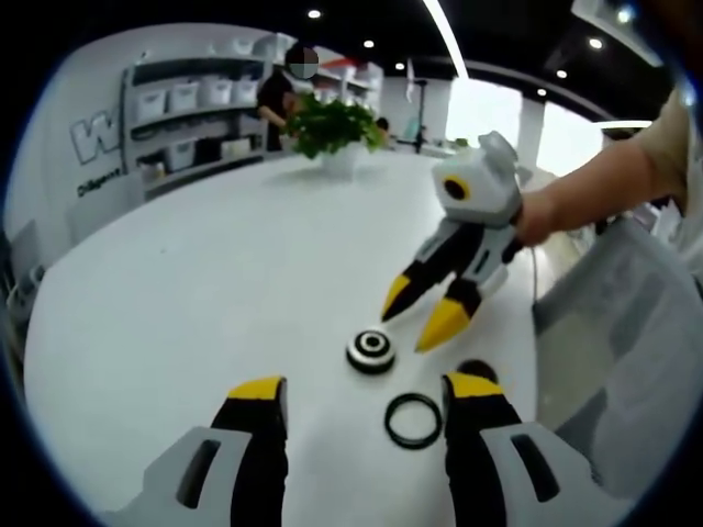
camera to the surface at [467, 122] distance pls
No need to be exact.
379 centimetres.
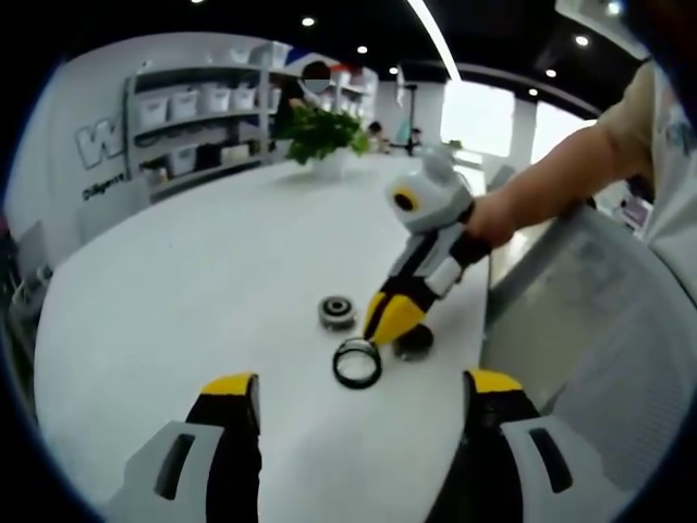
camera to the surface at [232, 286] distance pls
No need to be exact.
30 centimetres.
